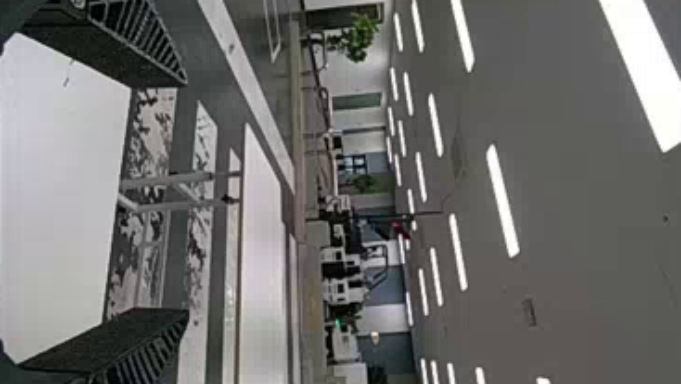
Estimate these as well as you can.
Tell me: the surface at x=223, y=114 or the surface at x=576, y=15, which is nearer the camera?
The surface at x=576, y=15.
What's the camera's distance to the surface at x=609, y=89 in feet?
8.3ft.
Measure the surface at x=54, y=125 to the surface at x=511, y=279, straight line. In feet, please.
15.1ft.
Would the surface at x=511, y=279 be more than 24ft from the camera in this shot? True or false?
False.
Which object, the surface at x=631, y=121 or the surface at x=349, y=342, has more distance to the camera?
The surface at x=349, y=342.
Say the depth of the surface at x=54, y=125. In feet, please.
1.7ft.
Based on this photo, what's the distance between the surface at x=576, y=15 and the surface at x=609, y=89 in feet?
2.2ft.
